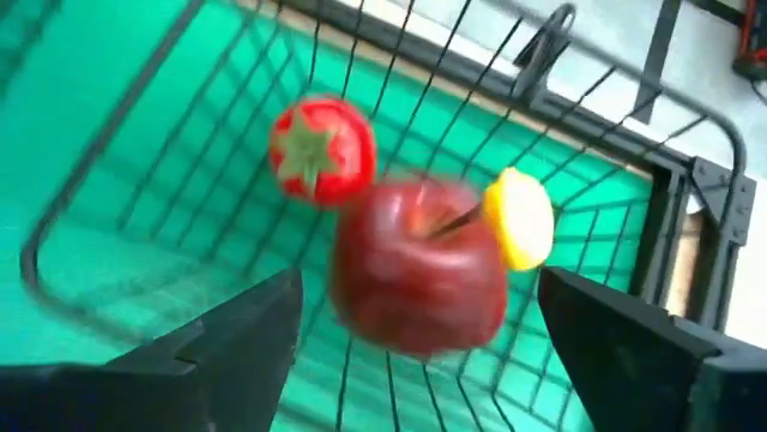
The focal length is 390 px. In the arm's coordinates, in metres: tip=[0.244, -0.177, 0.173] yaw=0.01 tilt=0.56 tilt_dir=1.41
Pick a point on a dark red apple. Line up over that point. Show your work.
Dark red apple: pixel (417, 269)
Spot straight below the gripper: (394, 287)
Gap right in the picture ≈ 0.011 m
Gap up in the picture ≈ 0.009 m
Picture right, in the arm's axes = (cos(yaw), sin(yaw)) = (cos(0.01), sin(0.01)) = (1.000, 0.010)
Picture up, in the arm's axes = (-sin(yaw), cos(yaw)) = (-0.010, 1.000)
Move = gap right × picture right + gap up × picture up = 0.011 × (1.000, 0.010) + 0.009 × (-0.010, 1.000) = (0.011, 0.009) m
Target = tip + move = (0.244, -0.177) + (0.011, 0.009) = (0.255, -0.168) m
Distance to move = √(0.011² + 0.009²) = 0.014 m
Already lined up (within 0.02 m)? 0.014 < 0.02, so yes
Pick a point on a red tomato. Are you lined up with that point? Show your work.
Red tomato: pixel (320, 149)
Spot straight below the gripper: (394, 287)
Gap right in the picture ≈ -0.041 m
Gap up in the picture ≈ 0.084 m
Picture right, in the arm's axes = (cos(yaw), sin(yaw)) = (cos(0.01), sin(0.01)) = (1.000, 0.010)
Picture up, in the arm's axes = (-sin(yaw), cos(yaw)) = (-0.010, 1.000)
Move = gap right × picture right + gap up × picture up = -0.041 × (1.000, 0.010) + 0.084 × (-0.010, 1.000) = (-0.042, 0.084) m
Target = tip + move = (0.244, -0.177) + (-0.042, 0.084) = (0.202, -0.093) m
Distance to move = √((-0.042)² + 0.084²) = 0.094 m
Lined up (within 0.02 m)? 0.094 ≥ 0.02, so no
